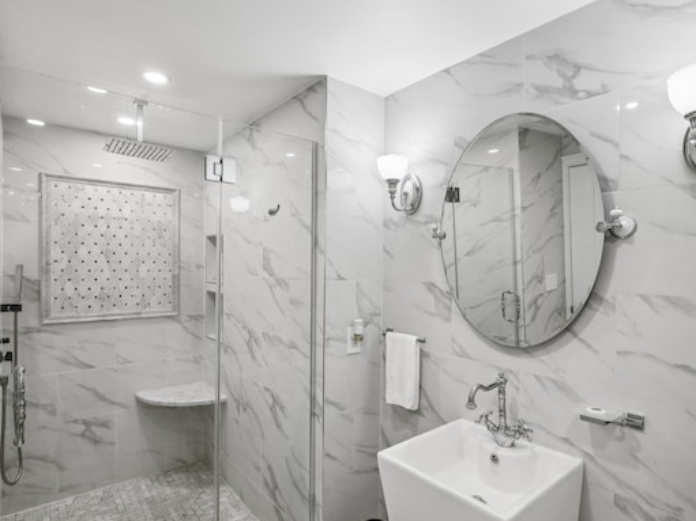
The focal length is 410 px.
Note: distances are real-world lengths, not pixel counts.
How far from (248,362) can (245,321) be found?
0.20 meters

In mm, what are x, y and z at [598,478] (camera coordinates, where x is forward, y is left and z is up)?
(1437, -905, -787)

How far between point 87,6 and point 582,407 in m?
2.36

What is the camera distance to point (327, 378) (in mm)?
2144

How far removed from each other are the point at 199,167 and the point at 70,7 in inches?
27.6

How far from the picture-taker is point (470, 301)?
1883 millimetres

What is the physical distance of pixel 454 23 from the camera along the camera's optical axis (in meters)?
1.67

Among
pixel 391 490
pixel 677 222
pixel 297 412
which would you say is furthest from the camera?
pixel 297 412

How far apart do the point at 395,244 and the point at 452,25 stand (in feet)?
3.49

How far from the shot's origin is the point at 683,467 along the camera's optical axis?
1243 millimetres

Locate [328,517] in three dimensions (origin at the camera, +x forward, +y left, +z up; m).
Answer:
(2.09, 0.10, -1.32)

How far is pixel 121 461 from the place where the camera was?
67.5 inches

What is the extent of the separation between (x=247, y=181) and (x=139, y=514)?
4.95ft

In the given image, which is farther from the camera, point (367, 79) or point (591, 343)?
point (367, 79)

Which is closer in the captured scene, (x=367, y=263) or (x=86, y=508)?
(x=86, y=508)

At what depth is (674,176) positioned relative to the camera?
1.29 metres

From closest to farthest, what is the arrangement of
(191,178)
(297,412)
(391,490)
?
(391,490) < (191,178) < (297,412)

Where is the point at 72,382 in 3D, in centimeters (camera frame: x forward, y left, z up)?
(160, 104, -47)

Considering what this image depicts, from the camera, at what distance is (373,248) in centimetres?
231

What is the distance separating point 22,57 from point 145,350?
1456 mm

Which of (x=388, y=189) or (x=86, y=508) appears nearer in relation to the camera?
(x=86, y=508)

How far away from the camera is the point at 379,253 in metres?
2.33

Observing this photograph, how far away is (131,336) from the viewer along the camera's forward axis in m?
1.73
